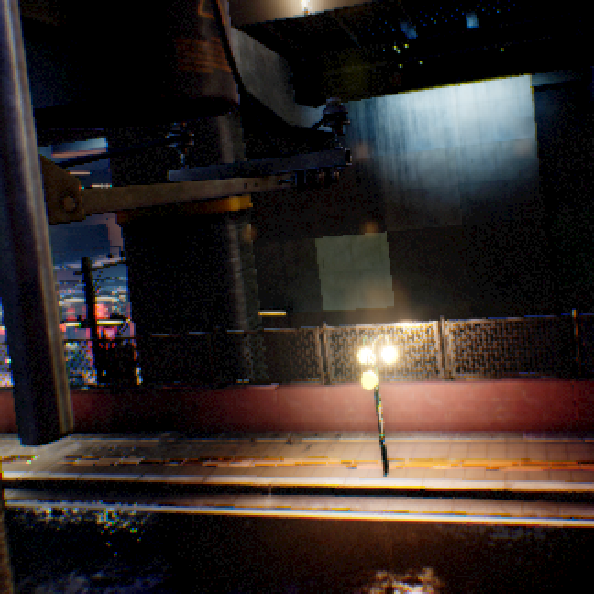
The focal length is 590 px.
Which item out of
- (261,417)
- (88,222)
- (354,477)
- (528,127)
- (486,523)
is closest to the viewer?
(486,523)

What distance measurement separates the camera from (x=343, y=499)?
1077 cm

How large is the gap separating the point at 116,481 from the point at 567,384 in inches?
348

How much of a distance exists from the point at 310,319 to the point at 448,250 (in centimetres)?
643

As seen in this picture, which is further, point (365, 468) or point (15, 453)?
point (15, 453)

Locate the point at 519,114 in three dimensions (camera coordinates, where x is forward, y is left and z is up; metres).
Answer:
(20.02, -8.22, 6.69)

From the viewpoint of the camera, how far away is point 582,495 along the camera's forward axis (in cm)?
941

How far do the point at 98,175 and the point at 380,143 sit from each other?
17.3 meters

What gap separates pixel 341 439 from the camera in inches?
496

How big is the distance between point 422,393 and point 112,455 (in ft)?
21.9

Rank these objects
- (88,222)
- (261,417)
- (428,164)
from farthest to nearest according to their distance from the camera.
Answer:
(88,222) → (428,164) → (261,417)

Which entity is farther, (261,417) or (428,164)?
(428,164)

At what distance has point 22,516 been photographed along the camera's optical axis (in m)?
12.3

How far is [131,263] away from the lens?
15.8m

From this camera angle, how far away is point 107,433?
49.0ft

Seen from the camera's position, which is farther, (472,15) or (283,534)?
(472,15)

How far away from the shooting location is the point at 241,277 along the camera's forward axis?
50.0 ft

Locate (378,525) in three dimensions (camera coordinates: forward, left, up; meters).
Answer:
(9.89, -1.36, -3.50)

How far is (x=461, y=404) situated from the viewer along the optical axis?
38.7ft

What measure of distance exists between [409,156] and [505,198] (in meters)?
3.96

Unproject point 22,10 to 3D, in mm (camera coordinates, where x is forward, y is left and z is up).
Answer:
(1623, 758, 804)

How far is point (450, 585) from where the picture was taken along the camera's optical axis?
8.30m

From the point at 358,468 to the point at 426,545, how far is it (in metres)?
2.32
